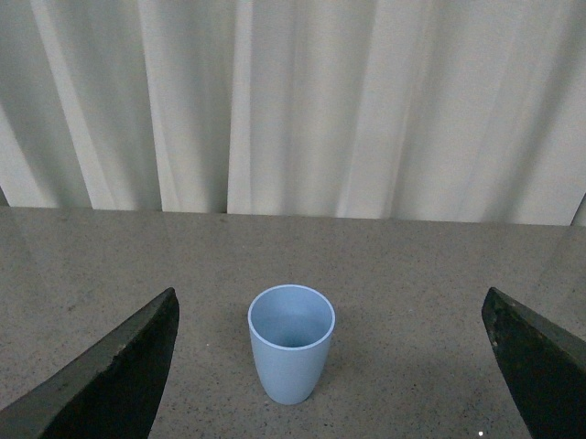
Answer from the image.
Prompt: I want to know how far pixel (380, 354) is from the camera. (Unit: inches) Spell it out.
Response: sixteen inches

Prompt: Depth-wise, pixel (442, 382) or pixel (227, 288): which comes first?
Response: pixel (442, 382)

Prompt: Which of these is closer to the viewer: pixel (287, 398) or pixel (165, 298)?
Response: pixel (165, 298)

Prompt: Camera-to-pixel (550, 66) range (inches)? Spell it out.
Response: twenty-one inches

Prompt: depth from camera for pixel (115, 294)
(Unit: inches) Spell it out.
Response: nineteen inches

